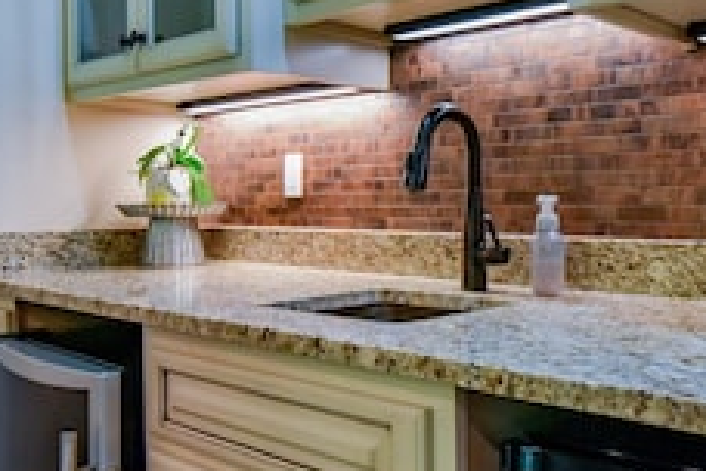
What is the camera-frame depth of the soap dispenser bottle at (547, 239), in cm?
149.1
